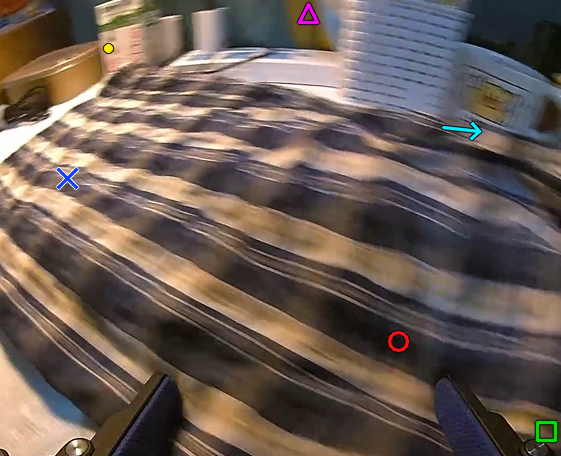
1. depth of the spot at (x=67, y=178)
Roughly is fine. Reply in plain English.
21 cm or so.
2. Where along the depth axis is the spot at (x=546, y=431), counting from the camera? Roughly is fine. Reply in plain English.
Close to 7 cm.
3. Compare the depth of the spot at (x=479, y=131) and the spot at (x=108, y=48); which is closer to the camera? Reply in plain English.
The spot at (x=479, y=131) is closer.
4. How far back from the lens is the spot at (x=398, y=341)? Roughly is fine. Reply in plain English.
It's roughly 11 cm from the lens.
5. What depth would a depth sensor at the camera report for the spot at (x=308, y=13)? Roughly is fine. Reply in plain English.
Around 32 cm.
